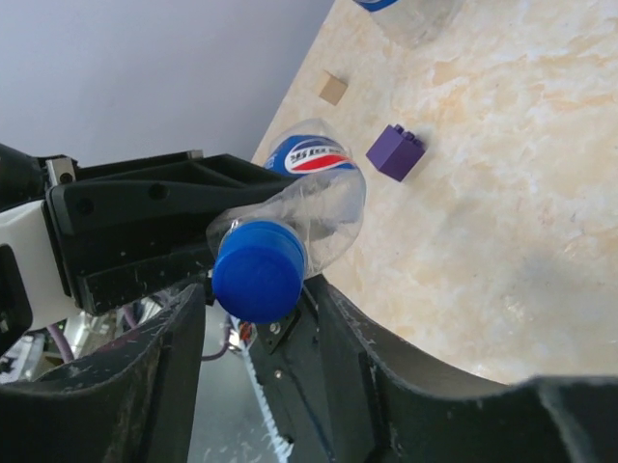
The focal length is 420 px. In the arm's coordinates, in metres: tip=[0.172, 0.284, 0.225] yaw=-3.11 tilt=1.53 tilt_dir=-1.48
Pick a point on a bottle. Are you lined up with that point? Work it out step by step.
Bottle: at (277, 240)
Where the gripper would land, going straight down: (552, 388)
Offset right in the picture ≈ 0.023 m (as if seen from straight overhead; perspective puts the point's pixel left of the landing spot)
Offset up in the picture ≈ 0.005 m
Picture right, in the arm's axes = (cos(yaw), sin(yaw)) = (cos(-3.11), sin(-3.11)) = (-1.000, -0.032)
Picture up, in the arm's axes = (-sin(yaw), cos(yaw)) = (0.032, -1.000)
Move = offset right * picture right + offset up * picture up = 0.023 * (-1.000, -0.032) + 0.005 * (0.032, -1.000) = (-0.023, -0.006) m
New position = tip + move = (0.172, 0.284) + (-0.023, -0.006) = (0.149, 0.278) m
Distance to move = sqrt((-0.023)^2 + (-0.006)^2) = 0.024 m
Lined up (within 0.02 m)? 0.024 >= 0.02, so no
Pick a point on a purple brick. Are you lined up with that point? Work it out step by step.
Purple brick: at (397, 151)
Where the gripper would land, going straight down: (552, 388)
Offset right in the picture ≈ -0.041 m
Offset up in the picture ≈ 0.220 m
Picture right, in the arm's axes = (cos(yaw), sin(yaw)) = (cos(-3.11), sin(-3.11)) = (-1.000, -0.032)
Picture up, in the arm's axes = (-sin(yaw), cos(yaw)) = (0.032, -1.000)
Move = offset right * picture right + offset up * picture up = -0.041 * (-1.000, -0.032) + 0.220 * (0.032, -1.000) = (0.048, -0.219) m
New position = tip + move = (0.172, 0.284) + (0.048, -0.219) = (0.220, 0.065) m
Distance to move = sqrt(0.048^2 + (-0.219)^2) = 0.224 m
Lined up (within 0.02 m)? 0.224 >= 0.02, so no
